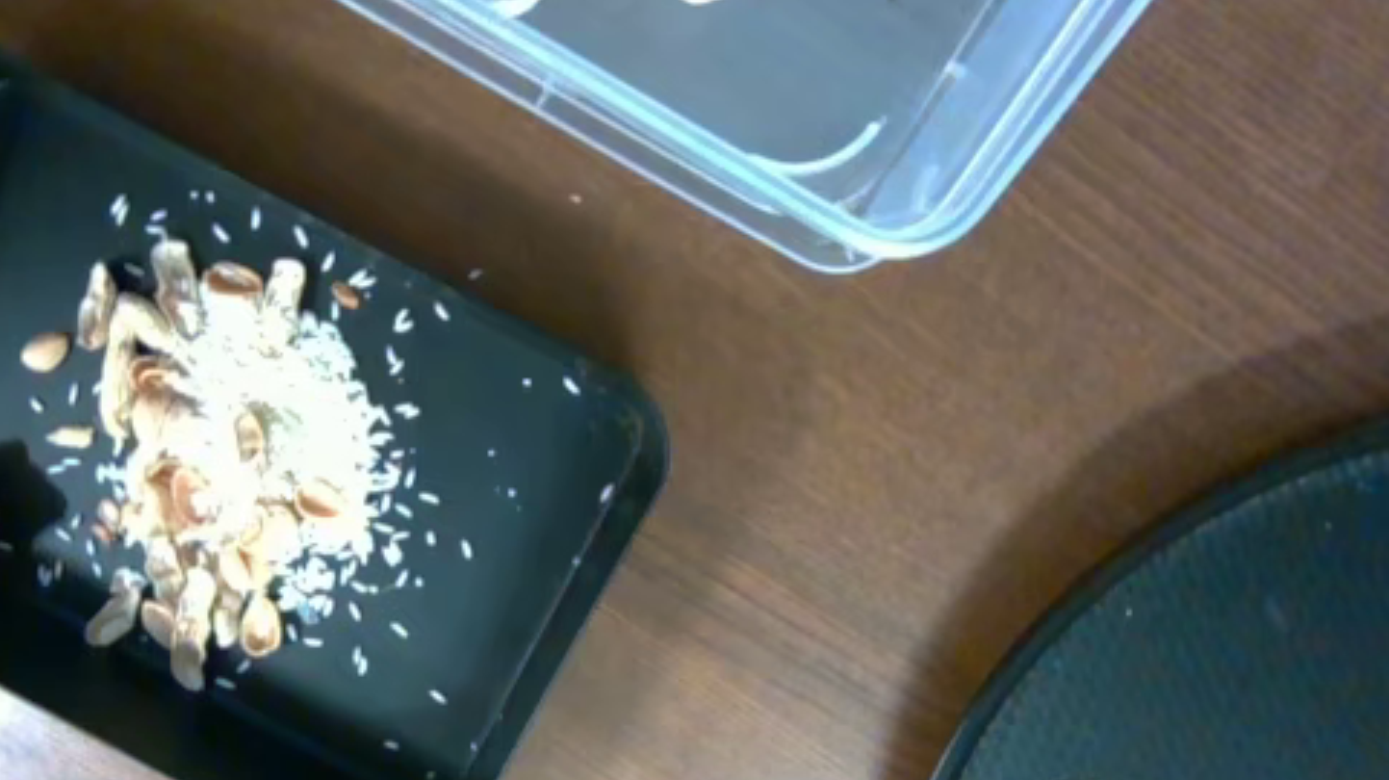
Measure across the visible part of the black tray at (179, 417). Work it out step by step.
True size ≈ 18.5 cm
Opposite edges: (32, 696), (291, 206)
Size in pixels = √((291 - 32)² + (696 - 206)²) = 554 px
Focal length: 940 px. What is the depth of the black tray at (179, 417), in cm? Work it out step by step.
Distance from the camera = focal length × true size / size in pixels = 940 × 18.5 / 554 = 31.4 cm
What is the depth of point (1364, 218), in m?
0.275
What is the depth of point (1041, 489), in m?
0.300
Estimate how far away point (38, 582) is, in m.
0.340
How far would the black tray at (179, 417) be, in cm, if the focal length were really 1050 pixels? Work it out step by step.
Distance from the camera = focal length × true size / size in pixels = 1050 × 18.5 / 554 = 35.1 cm
